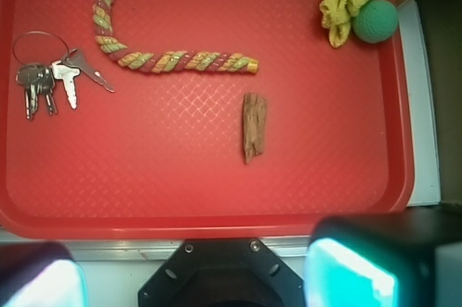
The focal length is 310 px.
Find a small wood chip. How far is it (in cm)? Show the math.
Location: (254, 126)
Edges: (254, 93), (254, 156)
Span in the image = 156 - 93 = 63 px
Actual span ≈ 6.0 cm
Distance from the camera = focal length · actual span / span in the image = 310 · 6.0 / 63 = 29.5 cm
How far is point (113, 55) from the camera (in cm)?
29.0
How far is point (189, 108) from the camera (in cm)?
29.6
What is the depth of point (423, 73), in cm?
30.5
